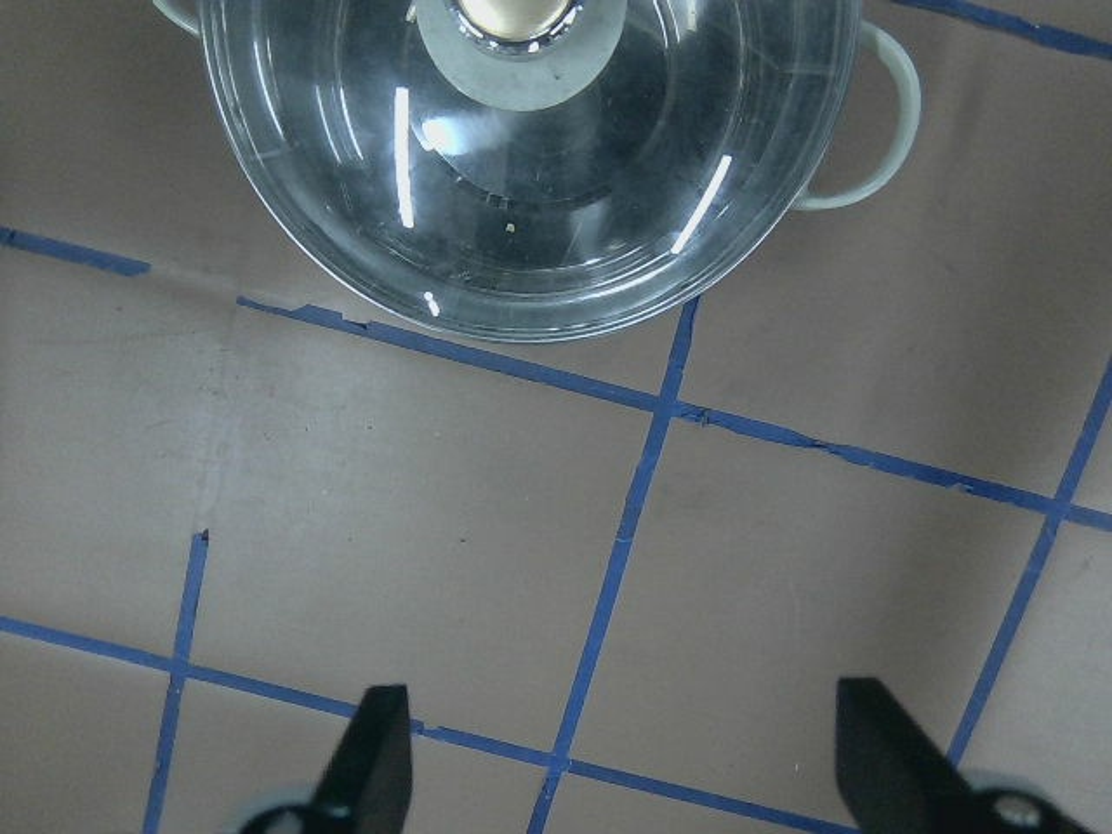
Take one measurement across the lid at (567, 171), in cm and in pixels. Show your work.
Real span ≈ 21.3 cm
Edge pixels: (245, 171), (812, 171)
Span in pixels = 812 − 245 = 567 px
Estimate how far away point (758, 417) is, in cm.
45.8
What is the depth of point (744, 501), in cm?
46.8
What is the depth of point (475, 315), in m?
0.326
